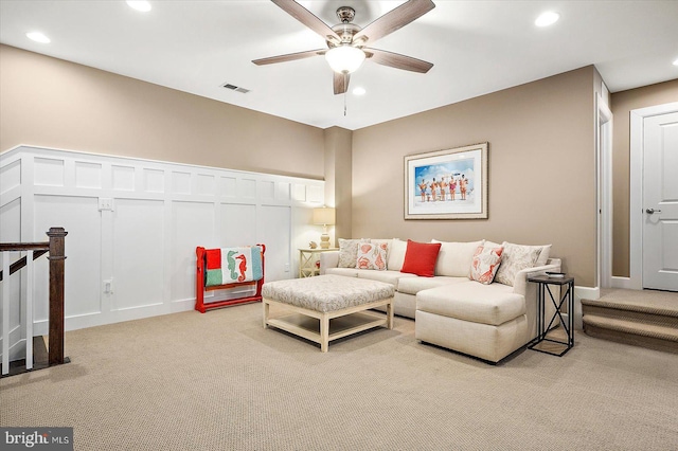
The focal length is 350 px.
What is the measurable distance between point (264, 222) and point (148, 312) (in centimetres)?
194

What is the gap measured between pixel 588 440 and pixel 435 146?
3.97m

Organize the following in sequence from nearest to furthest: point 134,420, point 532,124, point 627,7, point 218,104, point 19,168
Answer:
point 134,420
point 627,7
point 19,168
point 532,124
point 218,104

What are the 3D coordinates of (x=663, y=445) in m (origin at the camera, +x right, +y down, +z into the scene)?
(1.61, 1.09, 1.73)

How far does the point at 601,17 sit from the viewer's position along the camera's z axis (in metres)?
2.80

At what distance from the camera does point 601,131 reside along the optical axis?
4.27 meters

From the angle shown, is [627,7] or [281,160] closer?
[627,7]

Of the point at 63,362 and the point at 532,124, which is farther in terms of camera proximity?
the point at 532,124

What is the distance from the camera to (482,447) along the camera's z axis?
67.2 inches

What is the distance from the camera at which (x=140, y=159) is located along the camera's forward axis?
4094 millimetres

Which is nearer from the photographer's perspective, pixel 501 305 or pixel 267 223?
pixel 501 305

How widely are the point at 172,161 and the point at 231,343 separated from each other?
2.49 m

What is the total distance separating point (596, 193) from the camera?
365 centimetres

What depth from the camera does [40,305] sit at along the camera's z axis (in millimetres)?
3475

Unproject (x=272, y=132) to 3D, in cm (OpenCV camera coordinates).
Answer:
(-104, -146, 546)

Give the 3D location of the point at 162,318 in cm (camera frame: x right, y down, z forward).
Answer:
(-208, 109, 410)

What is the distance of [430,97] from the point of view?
4648 mm

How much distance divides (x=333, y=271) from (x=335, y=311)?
1.94 metres

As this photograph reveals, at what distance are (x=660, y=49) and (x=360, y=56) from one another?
299 centimetres

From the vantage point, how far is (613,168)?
4.35 meters

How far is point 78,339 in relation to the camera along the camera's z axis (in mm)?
3322

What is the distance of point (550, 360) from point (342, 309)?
5.73 ft

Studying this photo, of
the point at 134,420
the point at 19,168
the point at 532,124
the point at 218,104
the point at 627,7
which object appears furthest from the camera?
the point at 218,104
